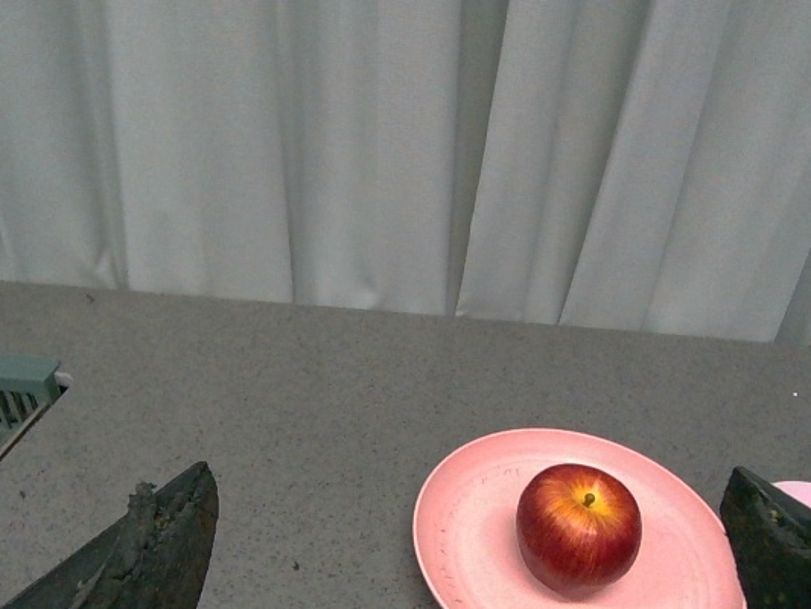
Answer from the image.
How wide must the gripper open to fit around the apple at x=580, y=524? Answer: About 0.079 metres across.
